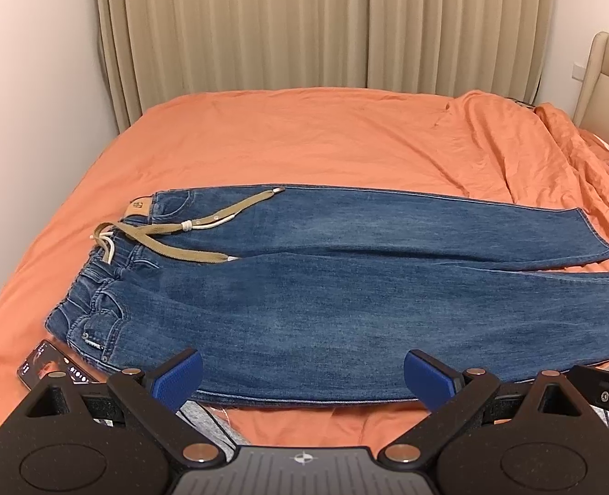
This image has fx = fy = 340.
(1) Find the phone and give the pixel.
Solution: (51,363)
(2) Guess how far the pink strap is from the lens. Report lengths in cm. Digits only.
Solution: Pink strap not visible.
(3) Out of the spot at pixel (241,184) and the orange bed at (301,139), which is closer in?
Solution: spot at pixel (241,184)
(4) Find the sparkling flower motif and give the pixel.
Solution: Sparkling flower motif not visible.
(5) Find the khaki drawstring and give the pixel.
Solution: (167,228)
